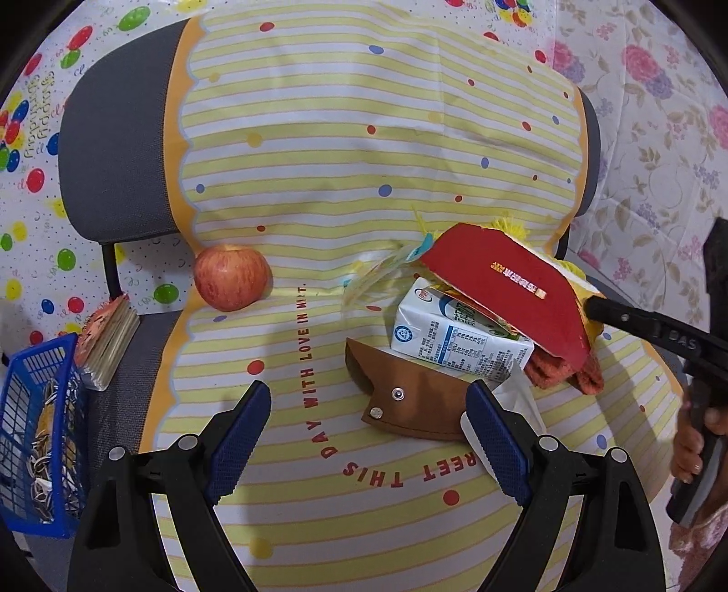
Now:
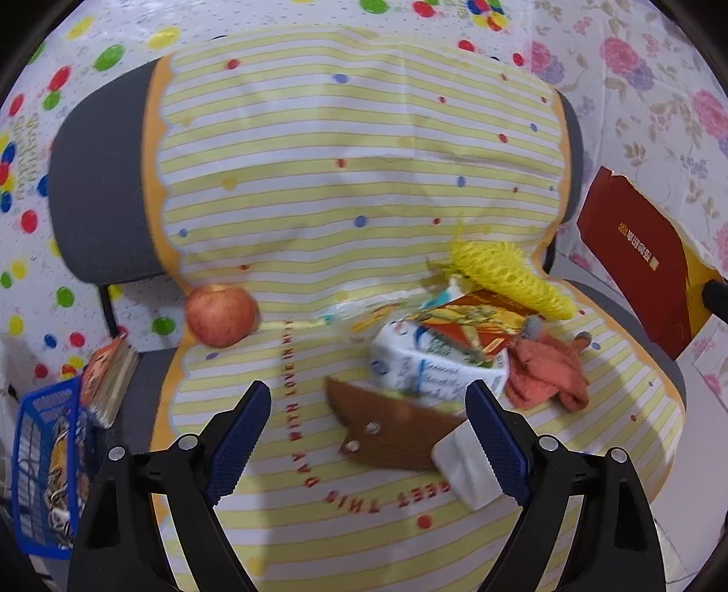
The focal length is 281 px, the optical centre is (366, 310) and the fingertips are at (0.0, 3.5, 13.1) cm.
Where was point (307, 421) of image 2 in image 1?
[324, 387]
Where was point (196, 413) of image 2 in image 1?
[200, 376]
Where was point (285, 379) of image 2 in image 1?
[299, 343]
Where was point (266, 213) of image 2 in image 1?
[290, 172]
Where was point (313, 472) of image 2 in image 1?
[330, 441]
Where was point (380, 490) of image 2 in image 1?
[404, 462]
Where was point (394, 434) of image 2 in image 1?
[419, 403]
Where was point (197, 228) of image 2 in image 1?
[215, 184]
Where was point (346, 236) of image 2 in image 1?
[369, 204]
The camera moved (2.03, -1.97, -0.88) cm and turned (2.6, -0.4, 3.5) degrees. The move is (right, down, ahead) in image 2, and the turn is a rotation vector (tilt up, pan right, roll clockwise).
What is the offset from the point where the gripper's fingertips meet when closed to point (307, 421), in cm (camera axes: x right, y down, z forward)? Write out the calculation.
In image 1: (324, 387)
Lens distortion: too large to triangulate
Estimated depth ≈ 20.3 cm
Right of the camera ≈ -4.5 cm
Down from the camera ≈ 8.6 cm
From the fingertips = (right, down, depth) − fingertips = (-4.5, 8.6, 20.3) − (0.0, 3.5, 13.1) = (-4.5, 5.1, 7.2) cm
Between the fingers? no
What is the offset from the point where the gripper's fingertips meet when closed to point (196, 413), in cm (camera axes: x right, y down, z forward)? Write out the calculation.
In image 1: (200, 376)
Lens distortion: too large to triangulate
Estimated depth ≈ 20.7 cm
Right of the camera ≈ -15.2 cm
Down from the camera ≈ 9.2 cm
From the fingertips = (right, down, depth) − fingertips = (-15.2, 9.2, 20.7) − (0.0, 3.5, 13.1) = (-15.2, 5.7, 7.6) cm
Between the fingers? no
